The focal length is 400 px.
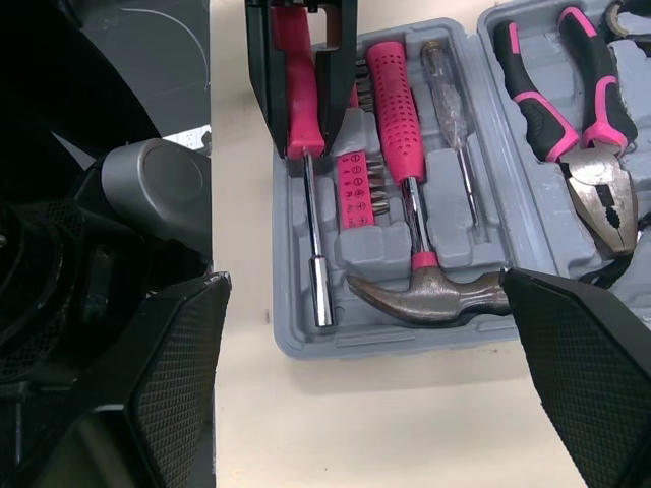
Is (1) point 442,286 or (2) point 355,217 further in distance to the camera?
(2) point 355,217

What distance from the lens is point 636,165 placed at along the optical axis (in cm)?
19.0

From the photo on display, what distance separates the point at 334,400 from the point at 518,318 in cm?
11.8

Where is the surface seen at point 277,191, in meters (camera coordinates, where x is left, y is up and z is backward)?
(0.026, 0.031, -0.215)

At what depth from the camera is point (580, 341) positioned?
7.0 cm

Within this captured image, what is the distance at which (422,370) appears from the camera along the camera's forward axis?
18.9 centimetres

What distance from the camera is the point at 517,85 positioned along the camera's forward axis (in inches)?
8.53

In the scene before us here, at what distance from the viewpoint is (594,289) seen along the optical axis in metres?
0.075

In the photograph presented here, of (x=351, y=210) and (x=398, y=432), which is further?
(x=351, y=210)

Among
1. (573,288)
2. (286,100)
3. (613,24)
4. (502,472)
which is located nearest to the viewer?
(573,288)

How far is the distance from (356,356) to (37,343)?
0.202 metres

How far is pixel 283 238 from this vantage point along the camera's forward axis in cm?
20.4

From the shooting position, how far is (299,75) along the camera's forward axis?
0.658 feet

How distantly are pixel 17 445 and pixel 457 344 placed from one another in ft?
0.901

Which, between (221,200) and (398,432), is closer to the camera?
(398,432)

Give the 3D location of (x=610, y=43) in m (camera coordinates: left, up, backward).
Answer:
(-0.162, 0.118, -0.224)

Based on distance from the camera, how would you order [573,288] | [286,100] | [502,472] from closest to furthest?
1. [573,288]
2. [502,472]
3. [286,100]

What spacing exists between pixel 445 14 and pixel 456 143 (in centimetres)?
13.6

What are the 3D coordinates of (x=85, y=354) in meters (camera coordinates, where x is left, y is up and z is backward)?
(0.158, -0.069, -0.265)

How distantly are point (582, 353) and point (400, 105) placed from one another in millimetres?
185

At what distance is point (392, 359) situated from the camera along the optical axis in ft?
0.634

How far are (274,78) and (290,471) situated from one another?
182 mm

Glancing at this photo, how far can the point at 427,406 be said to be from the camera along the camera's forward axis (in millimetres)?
182
